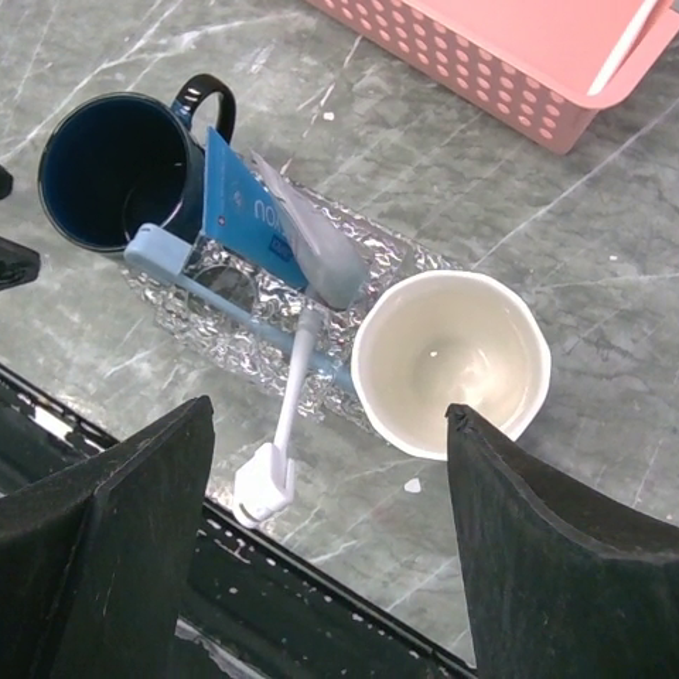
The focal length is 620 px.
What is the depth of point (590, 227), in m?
0.372
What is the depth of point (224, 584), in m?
0.378
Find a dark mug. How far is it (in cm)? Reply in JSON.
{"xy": [123, 156], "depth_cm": 38.0}
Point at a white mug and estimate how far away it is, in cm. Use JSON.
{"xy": [451, 347], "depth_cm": 32.1}
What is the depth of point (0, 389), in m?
0.420
